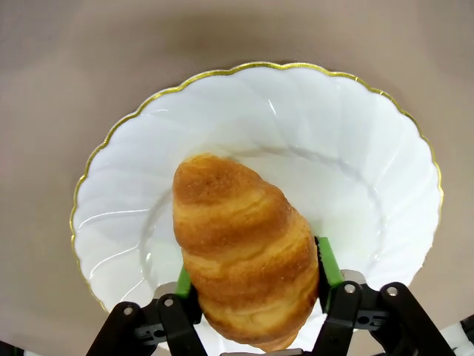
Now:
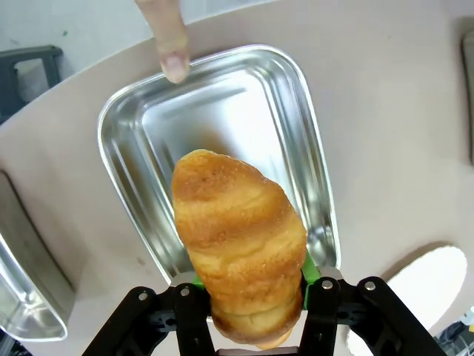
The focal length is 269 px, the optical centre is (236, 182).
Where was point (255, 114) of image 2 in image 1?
out of view
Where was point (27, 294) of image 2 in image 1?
out of view
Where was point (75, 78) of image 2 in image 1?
out of view
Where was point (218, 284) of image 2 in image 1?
moved
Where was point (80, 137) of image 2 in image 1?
out of view
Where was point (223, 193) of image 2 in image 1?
moved
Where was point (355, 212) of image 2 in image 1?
out of view
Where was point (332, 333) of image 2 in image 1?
on the gripper
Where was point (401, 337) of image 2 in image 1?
on the gripper
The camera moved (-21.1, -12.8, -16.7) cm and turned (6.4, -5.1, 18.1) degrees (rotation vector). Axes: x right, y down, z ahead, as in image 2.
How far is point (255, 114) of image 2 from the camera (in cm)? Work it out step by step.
Match in image 1: out of view, so can't triangulate
Estimated depth ≈ 19.9 cm
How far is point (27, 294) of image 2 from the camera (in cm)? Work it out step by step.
Match in image 1: out of view, so can't triangulate
Estimated depth ≈ 23.8 cm
